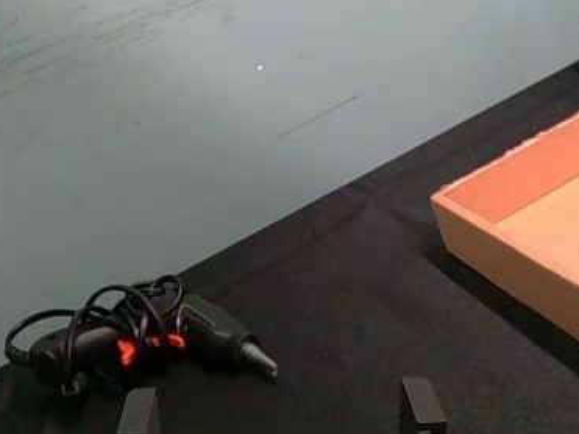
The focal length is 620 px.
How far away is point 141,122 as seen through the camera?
0.678 m

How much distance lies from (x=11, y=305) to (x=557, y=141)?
60.4 cm

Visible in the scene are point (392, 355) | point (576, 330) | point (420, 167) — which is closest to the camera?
point (576, 330)

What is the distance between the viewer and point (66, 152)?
661 mm

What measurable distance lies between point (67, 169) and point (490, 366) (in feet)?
1.700

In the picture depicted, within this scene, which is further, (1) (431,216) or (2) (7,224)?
(2) (7,224)

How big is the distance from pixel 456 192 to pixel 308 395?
0.464 feet

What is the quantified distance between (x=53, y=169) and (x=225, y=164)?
0.645ft

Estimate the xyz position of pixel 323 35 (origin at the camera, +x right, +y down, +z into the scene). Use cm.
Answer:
(4.0, -21.5, 71.5)

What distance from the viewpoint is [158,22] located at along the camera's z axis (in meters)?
0.643

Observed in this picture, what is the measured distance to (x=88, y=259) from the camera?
0.718m

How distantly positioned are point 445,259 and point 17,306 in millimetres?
536

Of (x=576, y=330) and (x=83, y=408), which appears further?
(x=83, y=408)

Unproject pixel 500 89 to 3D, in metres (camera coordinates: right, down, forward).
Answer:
(0.285, -0.173, 0.837)

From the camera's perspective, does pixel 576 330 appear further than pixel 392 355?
No

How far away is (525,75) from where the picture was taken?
84.3 cm

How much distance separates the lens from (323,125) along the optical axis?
0.761 meters

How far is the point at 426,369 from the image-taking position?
307 millimetres

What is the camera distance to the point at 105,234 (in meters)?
0.714

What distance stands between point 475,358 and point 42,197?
0.524m

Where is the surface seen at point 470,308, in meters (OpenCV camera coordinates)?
(0.094, 0.047, 0.332)

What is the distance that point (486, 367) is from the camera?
0.296 meters

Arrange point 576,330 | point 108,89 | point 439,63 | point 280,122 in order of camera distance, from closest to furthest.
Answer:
point 576,330 → point 108,89 → point 280,122 → point 439,63
